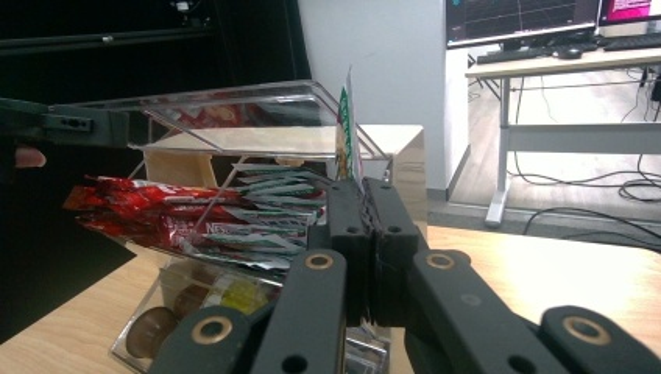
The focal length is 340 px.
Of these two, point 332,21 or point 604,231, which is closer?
point 604,231

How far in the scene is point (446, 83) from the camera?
1.749 m

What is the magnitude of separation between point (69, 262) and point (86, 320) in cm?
76.5

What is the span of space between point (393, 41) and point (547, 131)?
887 mm

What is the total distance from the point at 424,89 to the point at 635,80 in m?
2.162

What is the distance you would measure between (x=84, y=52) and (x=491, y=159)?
2.288m

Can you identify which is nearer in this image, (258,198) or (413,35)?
(258,198)

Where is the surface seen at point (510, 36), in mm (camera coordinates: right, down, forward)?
(852, -707, 1586)

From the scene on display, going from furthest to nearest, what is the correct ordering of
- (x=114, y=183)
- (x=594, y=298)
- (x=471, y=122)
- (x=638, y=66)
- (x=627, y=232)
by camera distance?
1. (x=471, y=122)
2. (x=627, y=232)
3. (x=638, y=66)
4. (x=594, y=298)
5. (x=114, y=183)

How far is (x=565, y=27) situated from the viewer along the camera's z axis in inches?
58.54

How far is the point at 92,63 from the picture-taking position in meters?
1.154

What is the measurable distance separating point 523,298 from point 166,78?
4.823ft

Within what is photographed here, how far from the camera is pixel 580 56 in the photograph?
127.2 centimetres

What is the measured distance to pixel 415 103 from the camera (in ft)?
5.966

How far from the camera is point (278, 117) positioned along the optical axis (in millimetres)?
183

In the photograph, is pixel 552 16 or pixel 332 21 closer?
pixel 552 16

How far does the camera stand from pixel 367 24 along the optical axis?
68.94 inches

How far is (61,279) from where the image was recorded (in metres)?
1.067

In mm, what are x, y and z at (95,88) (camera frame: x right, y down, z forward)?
(-813, -343, 1169)

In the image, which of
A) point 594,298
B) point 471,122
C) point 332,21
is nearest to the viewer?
point 594,298

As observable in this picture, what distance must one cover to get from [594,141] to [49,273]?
223.2cm

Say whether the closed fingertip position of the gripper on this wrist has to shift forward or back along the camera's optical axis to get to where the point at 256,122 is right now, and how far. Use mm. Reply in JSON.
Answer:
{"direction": "forward", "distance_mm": 87}

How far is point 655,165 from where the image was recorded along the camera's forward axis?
1.875 meters

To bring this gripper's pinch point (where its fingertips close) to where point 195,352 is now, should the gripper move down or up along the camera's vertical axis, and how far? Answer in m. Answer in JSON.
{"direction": "down", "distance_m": 0.017}

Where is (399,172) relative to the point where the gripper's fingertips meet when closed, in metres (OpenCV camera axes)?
(0.036, -0.016, 0.104)

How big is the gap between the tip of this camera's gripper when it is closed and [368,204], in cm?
1.4

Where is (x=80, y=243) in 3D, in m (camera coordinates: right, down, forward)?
(-0.826, 0.190, 1.113)
